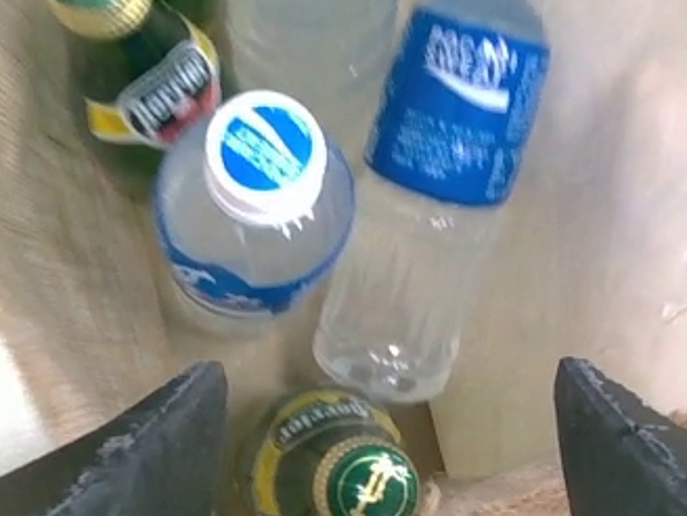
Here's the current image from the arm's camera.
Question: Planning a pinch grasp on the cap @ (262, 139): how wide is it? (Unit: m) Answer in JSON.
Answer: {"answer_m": 0.03}

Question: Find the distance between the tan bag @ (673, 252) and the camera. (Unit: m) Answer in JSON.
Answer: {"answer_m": 0.24}

